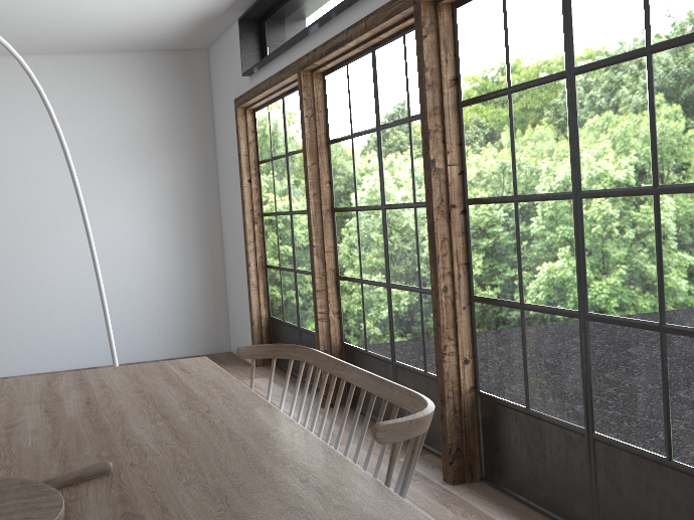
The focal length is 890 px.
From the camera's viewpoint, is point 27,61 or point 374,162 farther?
point 27,61

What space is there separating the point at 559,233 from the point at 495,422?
1001 mm

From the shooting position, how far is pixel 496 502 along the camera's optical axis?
3.87 m

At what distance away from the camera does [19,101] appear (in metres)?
7.59

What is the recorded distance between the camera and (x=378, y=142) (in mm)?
4943

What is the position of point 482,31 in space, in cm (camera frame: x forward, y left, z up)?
(381, -55, 95)

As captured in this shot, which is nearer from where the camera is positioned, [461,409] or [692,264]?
[692,264]

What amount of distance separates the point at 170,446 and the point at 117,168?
242 inches

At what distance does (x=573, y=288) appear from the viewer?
3.37 m

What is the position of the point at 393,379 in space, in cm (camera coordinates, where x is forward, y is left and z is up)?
(502, -26, -67)

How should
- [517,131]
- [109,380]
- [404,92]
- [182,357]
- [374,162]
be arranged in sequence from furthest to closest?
[182,357] → [374,162] → [404,92] → [517,131] → [109,380]

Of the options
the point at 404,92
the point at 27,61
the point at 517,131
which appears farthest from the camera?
the point at 27,61

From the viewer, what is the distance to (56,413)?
2538mm

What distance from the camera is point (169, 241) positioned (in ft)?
26.5

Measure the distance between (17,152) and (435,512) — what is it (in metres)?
5.42

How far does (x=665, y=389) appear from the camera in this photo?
2950 millimetres

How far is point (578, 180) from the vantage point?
327cm

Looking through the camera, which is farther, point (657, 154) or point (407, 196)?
point (407, 196)

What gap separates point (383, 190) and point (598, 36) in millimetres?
1964

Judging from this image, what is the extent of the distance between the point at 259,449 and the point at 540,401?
1858mm

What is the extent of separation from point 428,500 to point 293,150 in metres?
3.21

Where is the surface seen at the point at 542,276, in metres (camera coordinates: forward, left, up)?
(3.55, -0.75, -0.06)

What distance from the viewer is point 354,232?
542 cm
